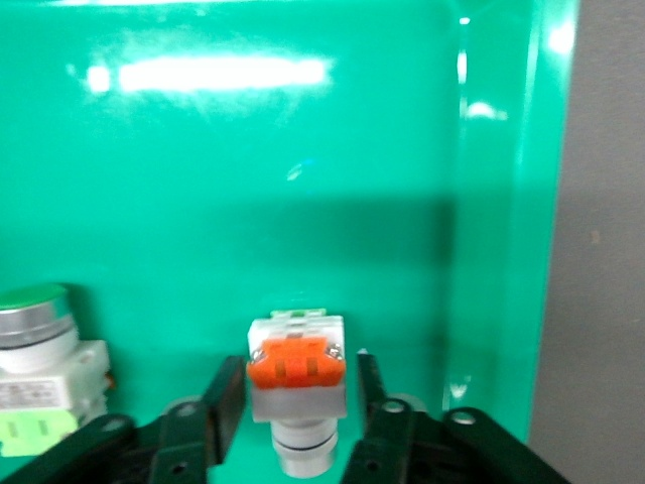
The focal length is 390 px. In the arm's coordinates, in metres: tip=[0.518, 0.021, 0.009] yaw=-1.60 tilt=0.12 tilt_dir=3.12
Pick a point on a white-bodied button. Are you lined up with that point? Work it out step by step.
White-bodied button: pixel (298, 379)
Spot straight below the gripper: (301, 394)
Error right in the image ≈ 0.001 m
Error up in the image ≈ 0.016 m
Image right, in the arm's axes = (cos(yaw), sin(yaw)) = (cos(-1.60), sin(-1.60)) = (-0.029, -1.000)
Image up, in the arm's axes = (-sin(yaw), cos(yaw)) = (1.000, -0.029)
Move = error right · image right + error up · image up = 0.001 · (-0.029, -1.000) + 0.016 · (1.000, -0.029) = (0.016, -0.001) m
New position = tip + move = (0.518, 0.021) + (0.016, -0.001) = (0.534, 0.020) m
Length of the move = √(0.016² + (-0.001)²) = 0.016 m
Lined up (within 0.02 m)? 0.016 < 0.02, so yes
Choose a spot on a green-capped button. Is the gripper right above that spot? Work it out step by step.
Green-capped button: pixel (35, 348)
Spot straight below the gripper: (301, 394)
Error right in the image ≈ -0.101 m
Error up in the image ≈ 0.027 m
Image right, in the arm's axes = (cos(yaw), sin(yaw)) = (cos(-1.60), sin(-1.60)) = (-0.029, -1.000)
Image up, in the arm's axes = (-sin(yaw), cos(yaw)) = (1.000, -0.029)
Move = error right · image right + error up · image up = -0.101 · (-0.029, -1.000) + 0.027 · (1.000, -0.029) = (0.030, 0.100) m
New position = tip + move = (0.518, 0.021) + (0.030, 0.100) = (0.548, 0.121) m
Length of the move = √(0.030² + 0.100²) = 0.104 m
Lined up (within 0.02 m)? 0.104 ≥ 0.02, so no
